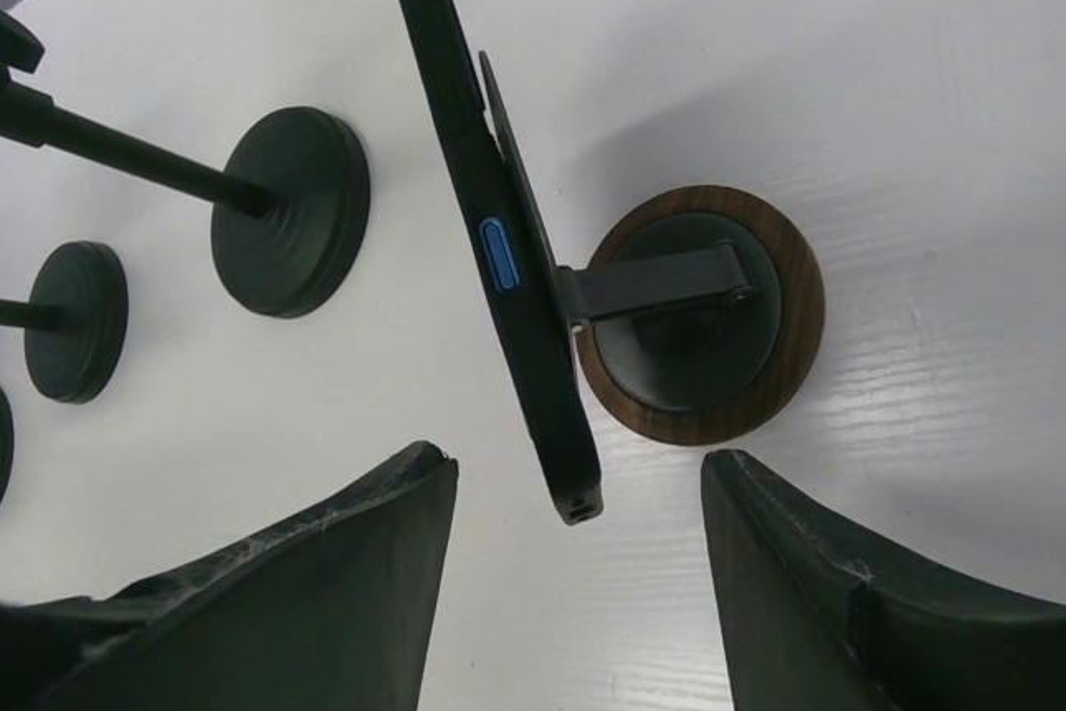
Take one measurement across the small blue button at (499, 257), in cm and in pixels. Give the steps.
Physical span ~ 1.7 cm
Opposite edges: (488, 217), (509, 289)
Apparent span = sqrt((509 - 488)**2 + (289 - 217)**2) = 75 px
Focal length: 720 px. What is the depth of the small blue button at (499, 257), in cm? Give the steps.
Depth = focal length * physical span / apparent span = 720 * 1.7 / 75 = 16.3 cm
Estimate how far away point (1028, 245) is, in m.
0.209
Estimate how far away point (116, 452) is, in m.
0.457
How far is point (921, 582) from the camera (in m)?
0.080
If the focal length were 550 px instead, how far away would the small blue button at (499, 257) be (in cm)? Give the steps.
Depth = focal length * physical span / apparent span = 550 * 1.7 / 75 = 12.5 cm
